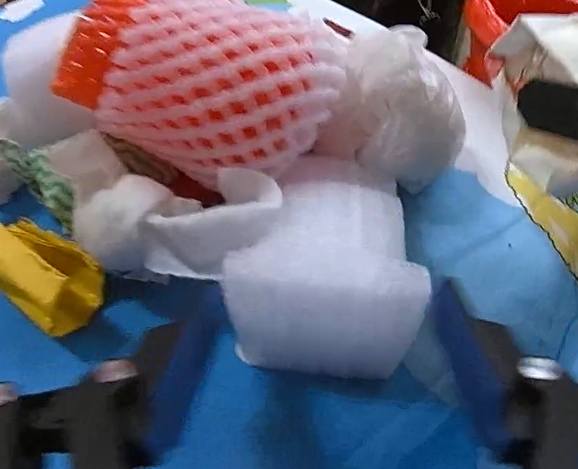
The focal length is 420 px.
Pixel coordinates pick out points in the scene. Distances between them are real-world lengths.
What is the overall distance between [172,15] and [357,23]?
0.774 feet

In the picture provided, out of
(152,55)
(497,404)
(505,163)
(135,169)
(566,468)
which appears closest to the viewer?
(566,468)

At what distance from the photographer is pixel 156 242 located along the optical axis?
13.5cm

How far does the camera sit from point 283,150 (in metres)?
0.150

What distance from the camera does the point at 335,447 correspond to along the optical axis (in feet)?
0.421

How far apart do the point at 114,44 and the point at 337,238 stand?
0.100m

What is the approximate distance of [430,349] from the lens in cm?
14.9

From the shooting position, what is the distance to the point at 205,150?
0.146m

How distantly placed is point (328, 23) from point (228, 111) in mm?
226

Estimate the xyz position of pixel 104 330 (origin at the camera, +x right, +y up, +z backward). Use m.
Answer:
(-0.072, -0.039, -0.152)

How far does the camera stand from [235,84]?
0.135 m

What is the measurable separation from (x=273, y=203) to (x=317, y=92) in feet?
0.144

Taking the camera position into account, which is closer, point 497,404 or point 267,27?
point 497,404

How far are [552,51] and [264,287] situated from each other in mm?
125

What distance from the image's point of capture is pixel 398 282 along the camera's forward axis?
0.349 ft

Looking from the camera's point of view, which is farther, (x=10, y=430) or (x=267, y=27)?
(x=267, y=27)

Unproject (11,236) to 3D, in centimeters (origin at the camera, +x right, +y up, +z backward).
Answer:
(-10.7, -0.4, -13.7)

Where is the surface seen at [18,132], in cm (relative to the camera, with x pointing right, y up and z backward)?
(-13.6, 4.6, -17.5)

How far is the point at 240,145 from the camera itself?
0.475 feet

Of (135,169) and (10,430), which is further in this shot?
(135,169)

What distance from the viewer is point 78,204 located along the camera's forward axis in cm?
14.4

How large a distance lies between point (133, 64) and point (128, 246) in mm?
61

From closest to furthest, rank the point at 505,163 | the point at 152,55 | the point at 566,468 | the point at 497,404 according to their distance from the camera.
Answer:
the point at 566,468, the point at 497,404, the point at 152,55, the point at 505,163
